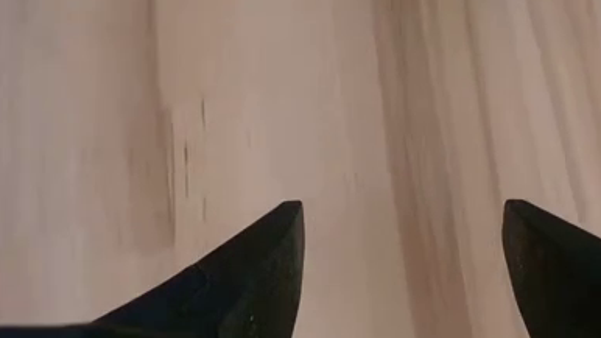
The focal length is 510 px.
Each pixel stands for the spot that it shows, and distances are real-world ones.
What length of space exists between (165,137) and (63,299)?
92 mm

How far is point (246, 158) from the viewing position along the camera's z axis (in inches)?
10.22

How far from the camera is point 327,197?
252 mm

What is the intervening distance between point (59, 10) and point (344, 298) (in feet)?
0.697

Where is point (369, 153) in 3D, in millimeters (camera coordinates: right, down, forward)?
(35, -8, 251)

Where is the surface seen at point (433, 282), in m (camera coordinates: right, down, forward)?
(0.064, 0.054, 0.241)

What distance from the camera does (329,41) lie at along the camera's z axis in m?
0.259

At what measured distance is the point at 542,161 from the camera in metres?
0.239

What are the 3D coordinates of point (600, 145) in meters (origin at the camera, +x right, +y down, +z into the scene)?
(0.149, -0.011, 0.235)

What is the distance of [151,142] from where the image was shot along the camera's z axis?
0.267 m

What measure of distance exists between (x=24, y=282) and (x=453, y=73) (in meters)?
0.237

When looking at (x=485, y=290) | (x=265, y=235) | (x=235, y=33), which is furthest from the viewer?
(x=235, y=33)

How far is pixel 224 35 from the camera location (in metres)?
0.267

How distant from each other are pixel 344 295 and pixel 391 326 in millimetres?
26

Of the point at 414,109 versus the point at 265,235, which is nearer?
the point at 265,235

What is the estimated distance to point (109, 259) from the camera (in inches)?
10.42

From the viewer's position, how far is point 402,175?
24.8 cm

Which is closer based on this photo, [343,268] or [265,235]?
[265,235]

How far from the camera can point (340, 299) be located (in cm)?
24.7

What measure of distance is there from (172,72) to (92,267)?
0.104 metres

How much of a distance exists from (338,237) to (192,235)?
72 mm

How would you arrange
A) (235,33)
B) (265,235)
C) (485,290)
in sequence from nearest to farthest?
(265,235) → (485,290) → (235,33)

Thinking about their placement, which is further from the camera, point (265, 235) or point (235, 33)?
point (235, 33)
